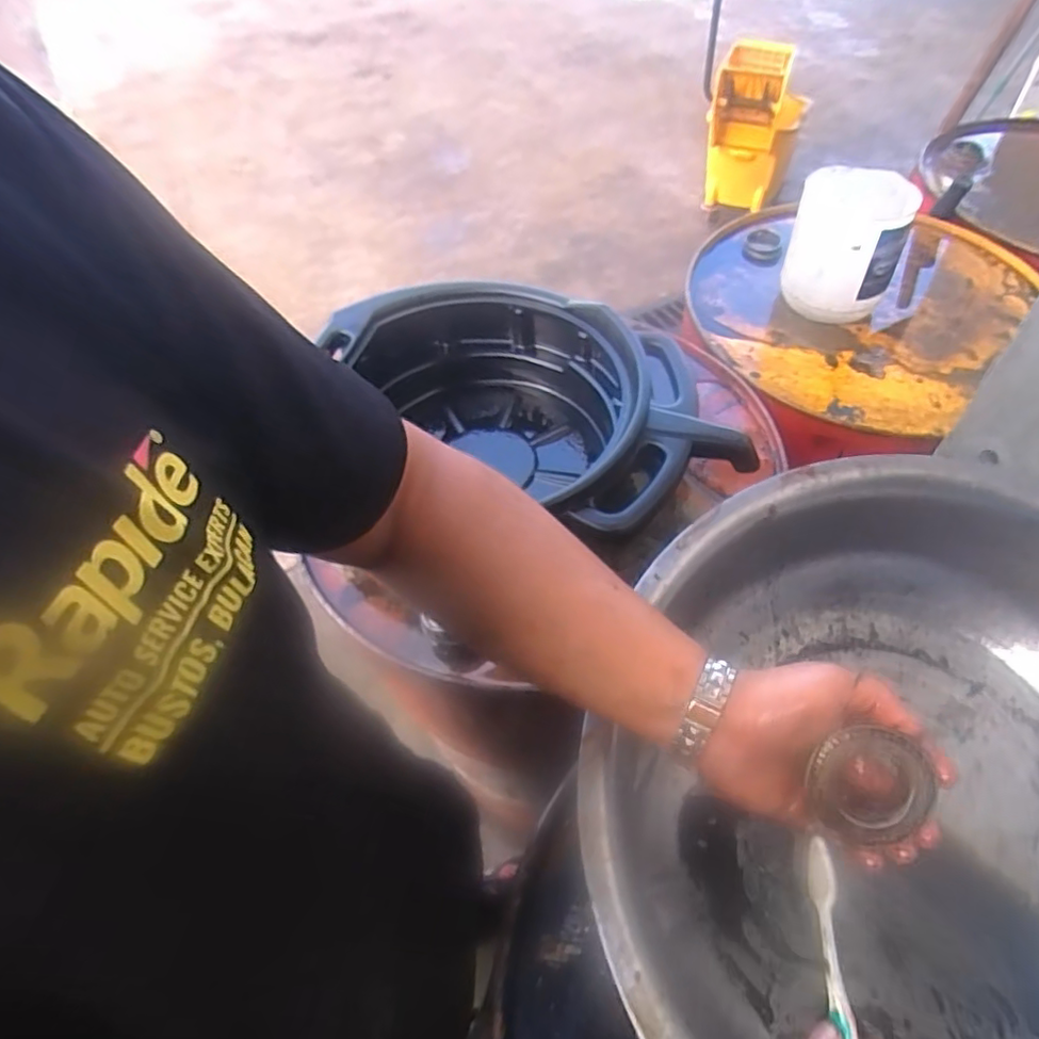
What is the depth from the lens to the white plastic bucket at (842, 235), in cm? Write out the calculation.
Edge pixels: (870, 169), (825, 323)
Real size parallel to the image plane ≈ 23.1 cm
Apparent size = √((870 − 825)² + (323 − 169)²) = 160 px
Focal length ≈ 620 px
Depth = focal length × real size / apparent size = 620 × 23.1 / 160 = 89.5 cm
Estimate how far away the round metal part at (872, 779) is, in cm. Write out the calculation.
Edge pixels: (806, 786), (939, 786)
Real size parallel to the image plane ≈ 7.7 cm
Apparent size = 939 − 806 = 133 px
Depth = focal length × real size / apparent size = 620 × 7.7 / 133 = 35.9 cm
